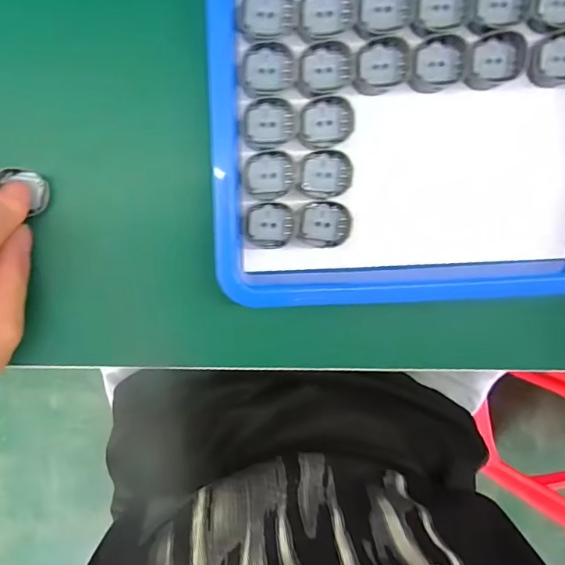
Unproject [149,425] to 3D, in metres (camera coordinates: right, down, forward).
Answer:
(-0.121, 0.127, 0.397)

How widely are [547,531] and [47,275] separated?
4.448 feet

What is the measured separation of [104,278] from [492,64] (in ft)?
0.795

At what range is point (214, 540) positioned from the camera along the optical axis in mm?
246

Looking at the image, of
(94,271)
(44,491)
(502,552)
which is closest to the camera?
(94,271)

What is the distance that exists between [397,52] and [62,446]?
3.430ft

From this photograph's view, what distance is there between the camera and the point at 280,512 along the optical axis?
279 millimetres

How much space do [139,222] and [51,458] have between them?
937mm

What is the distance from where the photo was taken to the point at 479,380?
19.44 inches

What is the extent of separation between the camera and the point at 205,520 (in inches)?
10.04

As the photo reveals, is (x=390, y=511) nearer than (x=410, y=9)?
No

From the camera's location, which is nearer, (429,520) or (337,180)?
(337,180)

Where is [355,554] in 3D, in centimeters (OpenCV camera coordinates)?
(3.8, 15.4, 27.0)

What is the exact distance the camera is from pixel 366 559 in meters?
0.267

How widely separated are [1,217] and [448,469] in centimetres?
36.4

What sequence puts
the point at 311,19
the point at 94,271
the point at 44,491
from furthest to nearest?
1. the point at 44,491
2. the point at 94,271
3. the point at 311,19

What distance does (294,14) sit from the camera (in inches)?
9.71

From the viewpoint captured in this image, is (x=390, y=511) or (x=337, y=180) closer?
(x=337, y=180)

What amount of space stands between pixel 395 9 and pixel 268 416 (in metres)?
0.286

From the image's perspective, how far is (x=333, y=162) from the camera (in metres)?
0.263

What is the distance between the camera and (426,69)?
0.882 ft

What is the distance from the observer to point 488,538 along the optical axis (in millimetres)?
319

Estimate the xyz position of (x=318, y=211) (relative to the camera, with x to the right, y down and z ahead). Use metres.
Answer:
(0.016, -0.038, 0.266)
